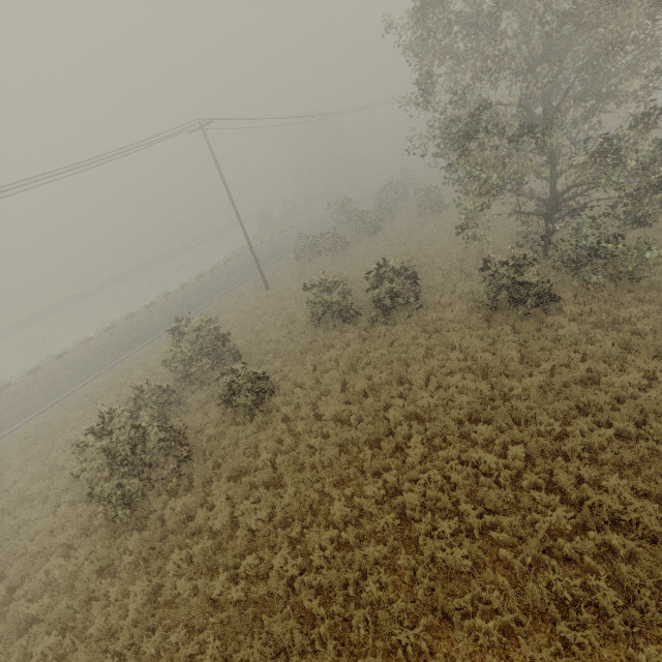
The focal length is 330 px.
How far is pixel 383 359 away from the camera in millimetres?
13922

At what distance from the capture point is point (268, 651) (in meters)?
6.57

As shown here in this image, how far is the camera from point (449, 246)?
2306 cm

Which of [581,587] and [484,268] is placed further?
[484,268]

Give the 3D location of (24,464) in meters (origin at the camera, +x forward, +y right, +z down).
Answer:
(15.78, -14.62, 6.39)

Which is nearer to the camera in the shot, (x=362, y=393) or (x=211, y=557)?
(x=211, y=557)

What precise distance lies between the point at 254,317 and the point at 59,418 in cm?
1220

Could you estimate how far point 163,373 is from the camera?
19672 mm

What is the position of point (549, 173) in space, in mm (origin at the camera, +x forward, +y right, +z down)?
(11828, 7818, -5637)

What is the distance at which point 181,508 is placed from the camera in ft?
34.6

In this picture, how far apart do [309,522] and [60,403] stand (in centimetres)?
1883

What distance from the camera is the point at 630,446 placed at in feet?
26.7

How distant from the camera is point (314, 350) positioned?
16031 mm

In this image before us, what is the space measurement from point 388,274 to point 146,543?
43.9ft

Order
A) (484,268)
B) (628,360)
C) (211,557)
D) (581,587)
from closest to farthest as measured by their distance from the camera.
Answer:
(581,587)
(211,557)
(628,360)
(484,268)

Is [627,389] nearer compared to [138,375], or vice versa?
[627,389]

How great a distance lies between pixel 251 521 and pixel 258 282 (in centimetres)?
2250

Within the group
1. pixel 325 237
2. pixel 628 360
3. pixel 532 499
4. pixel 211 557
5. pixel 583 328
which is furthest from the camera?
pixel 325 237

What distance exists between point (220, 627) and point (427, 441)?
6945 millimetres

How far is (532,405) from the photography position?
32.2 feet
